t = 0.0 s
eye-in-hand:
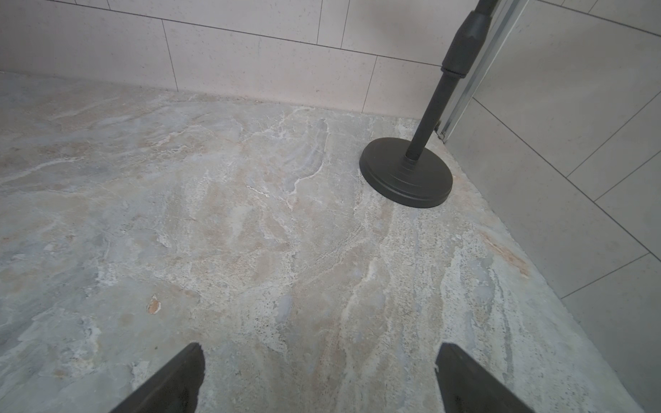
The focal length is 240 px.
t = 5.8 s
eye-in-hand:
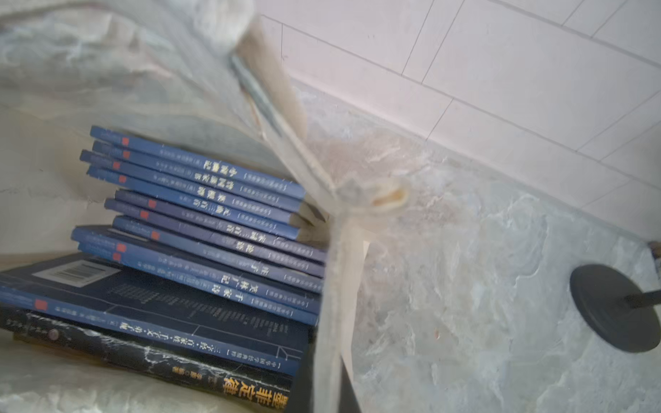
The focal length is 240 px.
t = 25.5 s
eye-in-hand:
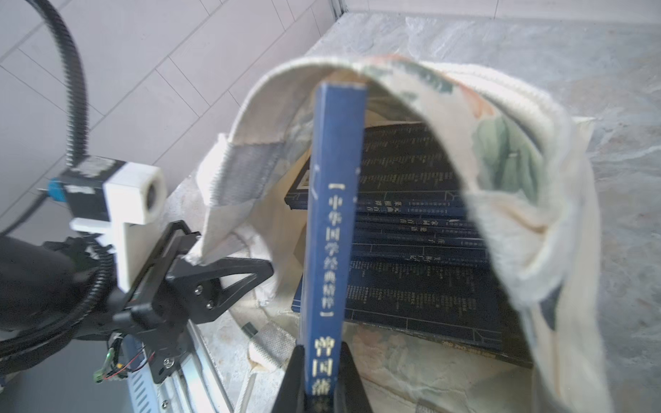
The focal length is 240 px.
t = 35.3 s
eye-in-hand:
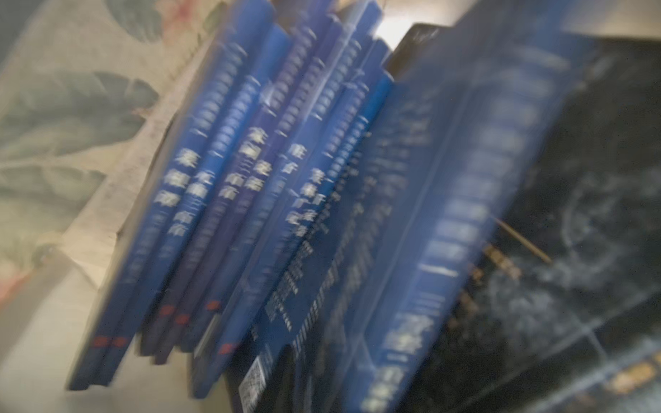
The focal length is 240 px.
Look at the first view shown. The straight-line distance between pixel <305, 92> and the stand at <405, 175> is 22.0 cm.
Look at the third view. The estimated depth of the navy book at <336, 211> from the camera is 5.9 cm.
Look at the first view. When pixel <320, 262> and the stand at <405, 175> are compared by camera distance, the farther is the stand at <405, 175>.
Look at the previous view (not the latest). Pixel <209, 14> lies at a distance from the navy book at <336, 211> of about 66.8 cm.
